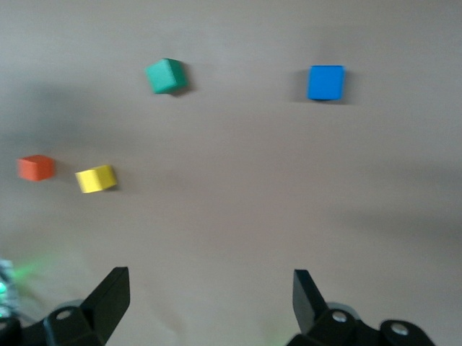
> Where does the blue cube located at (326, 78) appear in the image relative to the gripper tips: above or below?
Above.
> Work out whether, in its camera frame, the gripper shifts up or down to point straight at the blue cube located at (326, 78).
Up.
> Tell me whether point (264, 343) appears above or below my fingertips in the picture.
Below.
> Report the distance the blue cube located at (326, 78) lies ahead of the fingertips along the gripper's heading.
About 10.8 inches.
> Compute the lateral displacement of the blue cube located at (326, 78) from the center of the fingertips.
6.1 inches to the right.
